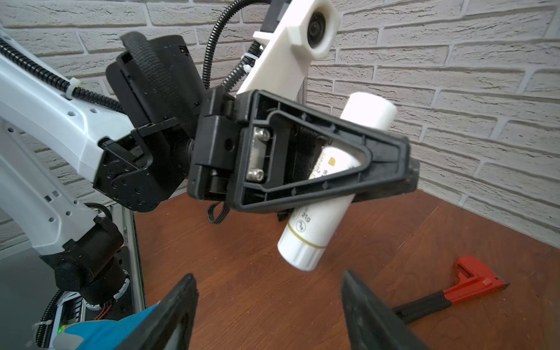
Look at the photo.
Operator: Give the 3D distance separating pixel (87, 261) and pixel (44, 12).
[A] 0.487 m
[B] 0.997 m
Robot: A
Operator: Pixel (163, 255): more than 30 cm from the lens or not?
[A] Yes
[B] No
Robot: A
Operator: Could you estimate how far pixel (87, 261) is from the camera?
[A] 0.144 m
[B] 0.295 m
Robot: B
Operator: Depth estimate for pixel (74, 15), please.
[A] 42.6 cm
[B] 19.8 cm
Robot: A
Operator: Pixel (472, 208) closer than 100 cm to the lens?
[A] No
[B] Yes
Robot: B
